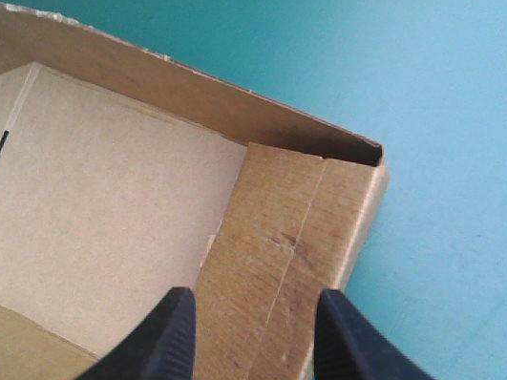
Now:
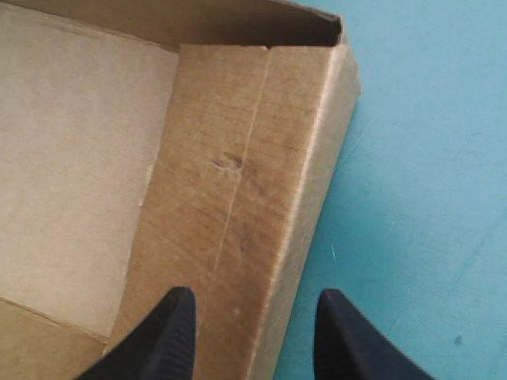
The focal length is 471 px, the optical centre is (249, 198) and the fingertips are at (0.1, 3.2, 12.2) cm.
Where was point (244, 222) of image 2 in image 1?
[295, 289]
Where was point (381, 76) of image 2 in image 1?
[402, 180]
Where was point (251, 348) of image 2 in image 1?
out of view
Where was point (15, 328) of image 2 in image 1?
[69, 363]
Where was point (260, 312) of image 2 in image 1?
[303, 359]
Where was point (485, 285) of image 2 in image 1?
[480, 365]
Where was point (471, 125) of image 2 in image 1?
[474, 228]
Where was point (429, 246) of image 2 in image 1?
[433, 327]
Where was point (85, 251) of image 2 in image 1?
[136, 300]
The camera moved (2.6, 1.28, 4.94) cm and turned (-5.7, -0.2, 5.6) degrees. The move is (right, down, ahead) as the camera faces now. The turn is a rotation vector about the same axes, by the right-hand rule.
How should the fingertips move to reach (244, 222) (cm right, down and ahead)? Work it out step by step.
Same point in image 1: (295, 289)
Lens distortion: small
With the camera's turn undone = (295, 289) rotated by (5.7, 0.2, -5.6) degrees = (302, 236)
Shift in x = 302 - 244 = 58 px
Pixels from centre = 302 - 249 = 53 px
Depth = (focal length × move right - pixels from centre × move ahead) / shift = (471 × 2.6 - 53 × 4.94) / 58 = (1224.6 - 261.82) / 58 = 962.78 / 58 = 16.6 cm
Right of the camera = (x - centre x) × depth / focal length = (244 - 249) × 16.6 / 471 = -0.2 cm
Down from the camera = (y - centre y) × depth / focal length = (222 - 198) × 16.6 / 471 = 0.8 cm
From the fingertips = (right, down, depth) - fingertips = (-0.2, 0.8, 16.6) - (0.1, 3.2, 12.2) = (-0.3, -2.4, 4.4) cm
Would the fingertips close on that exact spot? no
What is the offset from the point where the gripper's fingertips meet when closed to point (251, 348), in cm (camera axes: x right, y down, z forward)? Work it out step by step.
Same point in image 1: out of view, so can't triangulate
Depth ≈ 16.3 cm
Right of the camera = (x - centre x) × depth / focal length = (251 - 249) × 16.3 / 471 = 0.1 cm
Down from the camera = (y - centre y) × depth / focal length = (348 - 198) × 16.3 / 471 = 5.2 cm
From the fingertips = (right, down, depth) - fingertips = (0.1, 5.2, 16.3) - (0.1, 3.2, 12.2) = (0.0, 2.0, 4.1) cm
Would the fingertips close on that exact spot? no
